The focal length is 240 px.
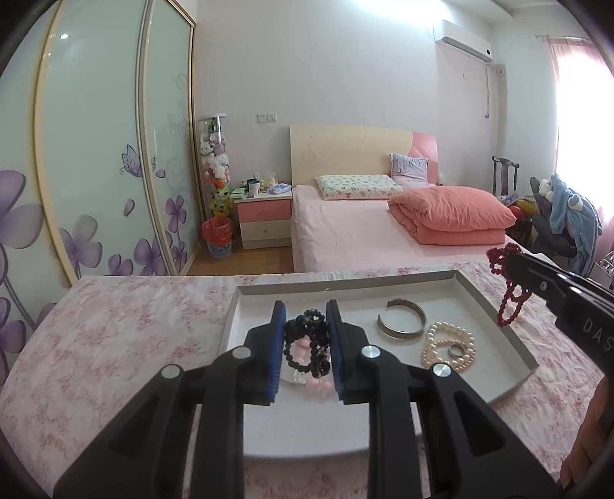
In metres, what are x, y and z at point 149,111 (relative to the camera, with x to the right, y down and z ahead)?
(-0.982, -0.867, 1.041)

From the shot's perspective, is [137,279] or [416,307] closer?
[416,307]

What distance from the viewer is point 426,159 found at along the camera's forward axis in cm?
199.9

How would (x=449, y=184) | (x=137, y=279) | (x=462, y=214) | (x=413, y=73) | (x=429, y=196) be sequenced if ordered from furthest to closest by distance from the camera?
(x=449, y=184)
(x=413, y=73)
(x=429, y=196)
(x=462, y=214)
(x=137, y=279)

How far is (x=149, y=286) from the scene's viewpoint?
1.112ft

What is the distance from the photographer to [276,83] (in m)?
1.692

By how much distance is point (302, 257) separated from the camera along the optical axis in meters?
1.153

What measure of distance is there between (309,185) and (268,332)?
2067 mm

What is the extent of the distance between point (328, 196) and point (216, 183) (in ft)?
3.148

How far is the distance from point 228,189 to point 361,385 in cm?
210.6

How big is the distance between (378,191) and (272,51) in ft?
5.224

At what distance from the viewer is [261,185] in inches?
77.12

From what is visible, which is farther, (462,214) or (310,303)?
(462,214)

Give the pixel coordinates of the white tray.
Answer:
(495, 307)

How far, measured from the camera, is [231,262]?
182.9 centimetres

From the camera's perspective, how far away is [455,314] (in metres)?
0.268

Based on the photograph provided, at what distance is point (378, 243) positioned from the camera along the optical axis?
1122 millimetres

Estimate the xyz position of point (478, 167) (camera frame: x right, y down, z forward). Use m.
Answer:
(2.107, -1.008, 2.186)

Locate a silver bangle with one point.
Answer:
(401,319)
